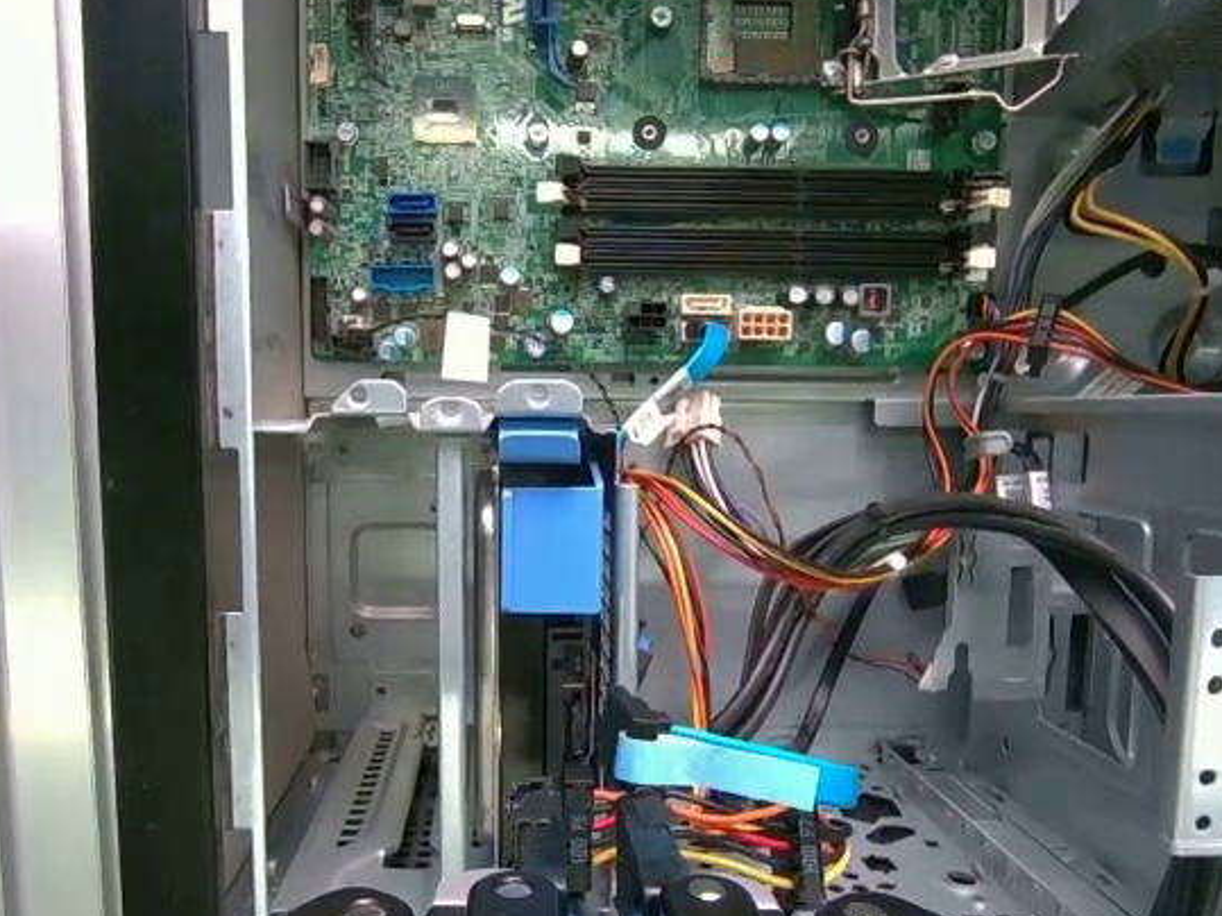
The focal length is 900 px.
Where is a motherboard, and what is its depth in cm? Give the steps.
Position in the image: (601, 150)
Edge pixels: (304, 158), (998, 158)
Size in the image = 998 - 304 = 694 px
Actual size ~ 24.9 cm
Depth = focal length * actual size / size in the image = 900 * 24.9 / 694 = 32.3 cm
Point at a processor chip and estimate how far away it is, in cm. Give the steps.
Position in the image: (762, 5)
Edge pixels: (706, 21), (819, 21)
Size in the image = 819 - 706 = 113 px
Actual size ~ 4.0 cm
Depth = focal length * actual size / size in the image = 900 * 4.0 / 113 = 31.9 cm
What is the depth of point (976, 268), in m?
0.310
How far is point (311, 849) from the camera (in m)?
0.242
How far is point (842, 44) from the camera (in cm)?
31.8
